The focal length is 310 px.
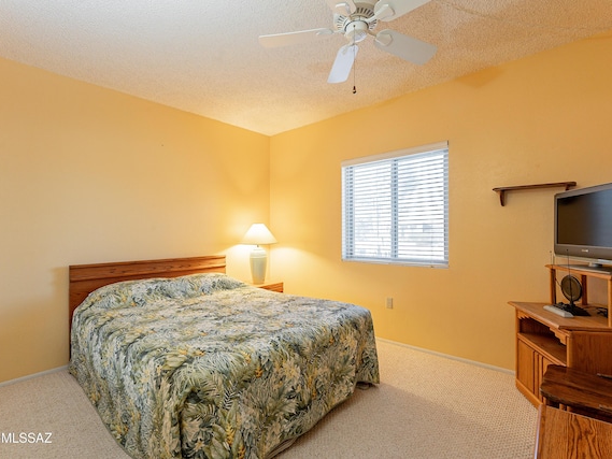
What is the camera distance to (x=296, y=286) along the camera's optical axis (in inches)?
168

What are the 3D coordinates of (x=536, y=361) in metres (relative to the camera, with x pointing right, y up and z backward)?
(1.59, -0.91, -2.18)

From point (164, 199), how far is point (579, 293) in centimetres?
371

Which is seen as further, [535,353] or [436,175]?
[436,175]

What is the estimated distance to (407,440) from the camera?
6.05 feet

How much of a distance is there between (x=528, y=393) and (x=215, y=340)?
2.22m

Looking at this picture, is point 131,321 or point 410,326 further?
point 410,326

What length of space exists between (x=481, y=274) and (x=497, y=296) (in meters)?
0.21

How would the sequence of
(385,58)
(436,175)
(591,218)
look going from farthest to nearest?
(436,175) > (385,58) > (591,218)

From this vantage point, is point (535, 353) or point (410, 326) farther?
point (410, 326)

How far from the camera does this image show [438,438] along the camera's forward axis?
1865mm

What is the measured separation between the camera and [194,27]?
2166mm

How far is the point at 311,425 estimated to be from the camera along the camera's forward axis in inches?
74.8

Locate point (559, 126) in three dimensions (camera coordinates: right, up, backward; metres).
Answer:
(1.97, 0.80, -2.45)

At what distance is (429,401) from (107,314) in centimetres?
251

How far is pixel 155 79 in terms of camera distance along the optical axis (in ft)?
9.42

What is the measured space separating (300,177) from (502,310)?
2.73 metres

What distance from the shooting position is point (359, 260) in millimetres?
3682

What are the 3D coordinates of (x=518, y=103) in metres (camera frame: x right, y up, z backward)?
(1.77, 1.05, -2.62)

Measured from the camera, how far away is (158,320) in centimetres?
220

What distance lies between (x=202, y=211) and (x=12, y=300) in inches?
74.2

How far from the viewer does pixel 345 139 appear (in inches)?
149

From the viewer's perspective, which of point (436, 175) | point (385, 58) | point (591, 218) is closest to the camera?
point (591, 218)
